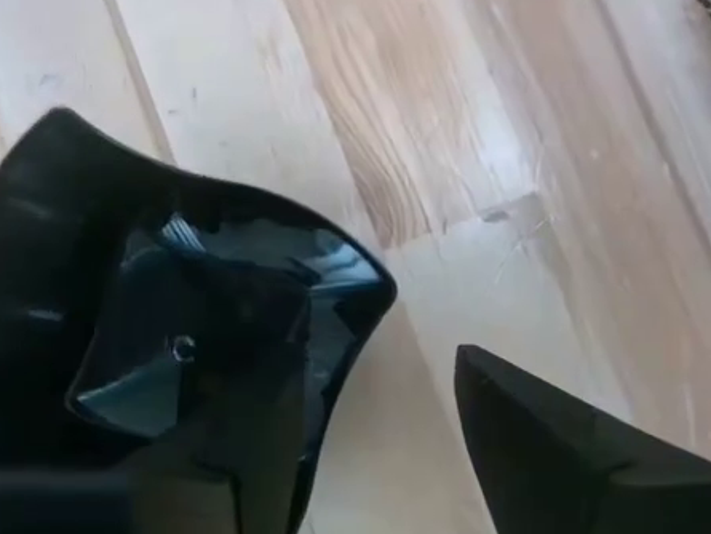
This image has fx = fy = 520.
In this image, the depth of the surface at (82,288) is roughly 4.5 inches.
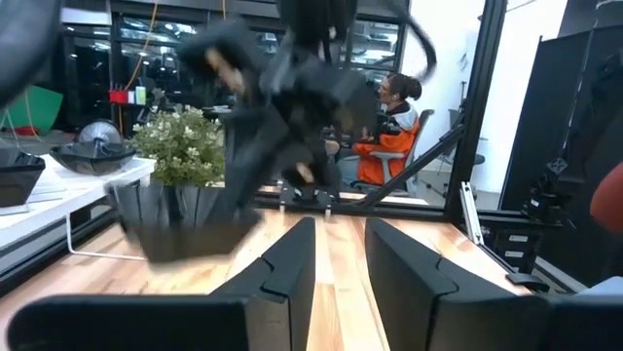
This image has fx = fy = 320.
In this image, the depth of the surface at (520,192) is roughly 110.7 inches.
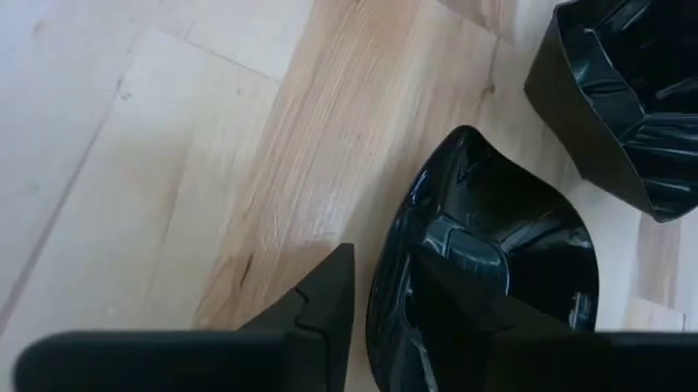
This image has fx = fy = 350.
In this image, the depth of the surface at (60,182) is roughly 3.9 inches.
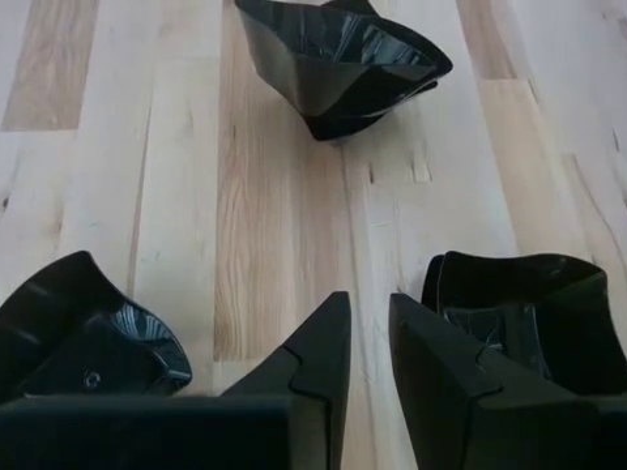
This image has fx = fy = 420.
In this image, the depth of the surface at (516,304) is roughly 8.6 inches.
